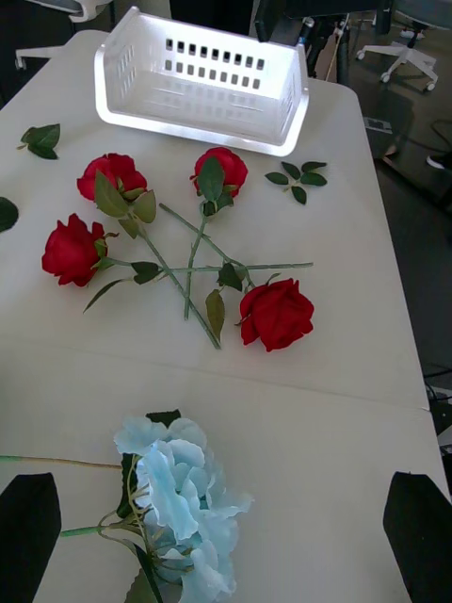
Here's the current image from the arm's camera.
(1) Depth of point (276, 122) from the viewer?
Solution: roughly 77.1 centimetres
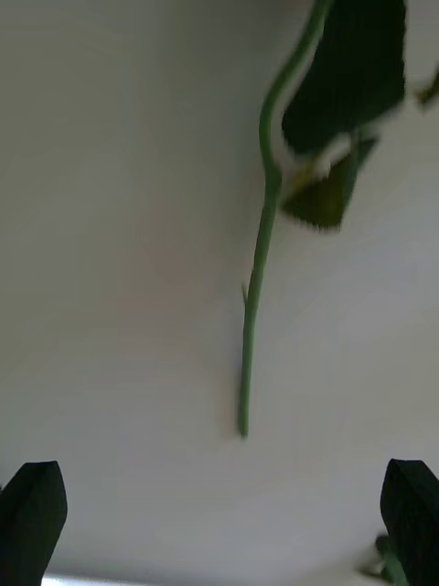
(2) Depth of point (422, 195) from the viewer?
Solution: roughly 17.1 centimetres
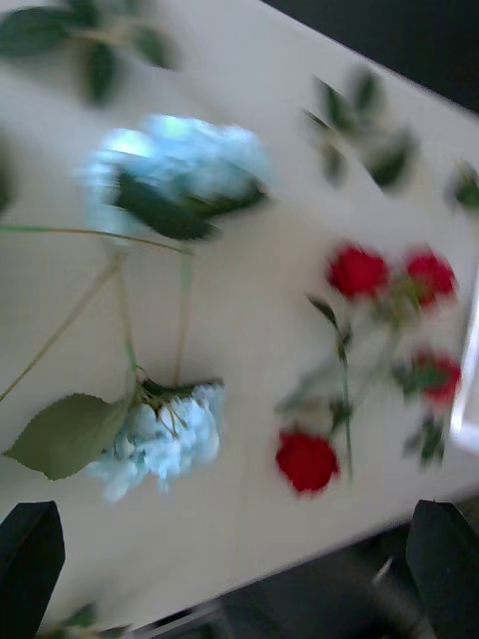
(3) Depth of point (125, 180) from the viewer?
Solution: roughly 27.1 centimetres
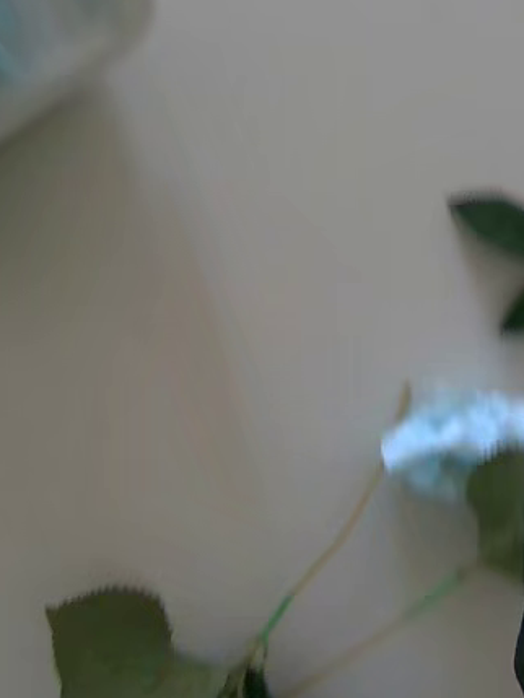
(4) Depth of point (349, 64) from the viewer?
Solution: roughly 35.4 centimetres
